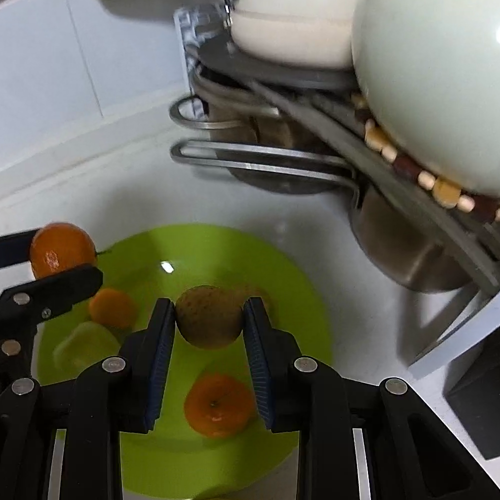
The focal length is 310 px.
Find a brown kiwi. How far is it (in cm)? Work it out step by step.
Location: (210, 315)
Opposite edges: (203, 348), (213, 285)
Size in the image = √((213 − 203)² + (348 − 285)²) = 64 px
True size ≈ 2.5 cm
Depth = focal length × true size ÷ size in the image = 310 × 2.5 ÷ 64 = 12.1 cm
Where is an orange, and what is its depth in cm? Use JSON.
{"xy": [62, 250], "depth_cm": 14.3}
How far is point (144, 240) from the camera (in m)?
0.274
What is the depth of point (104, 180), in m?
0.371
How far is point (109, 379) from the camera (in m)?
0.071
